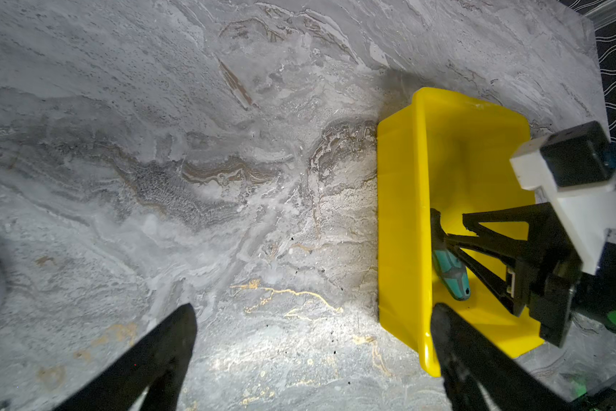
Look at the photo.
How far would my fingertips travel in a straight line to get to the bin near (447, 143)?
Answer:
32.3 cm.
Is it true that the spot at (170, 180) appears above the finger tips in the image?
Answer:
Yes.
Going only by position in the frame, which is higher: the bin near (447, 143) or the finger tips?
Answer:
The bin near (447, 143).
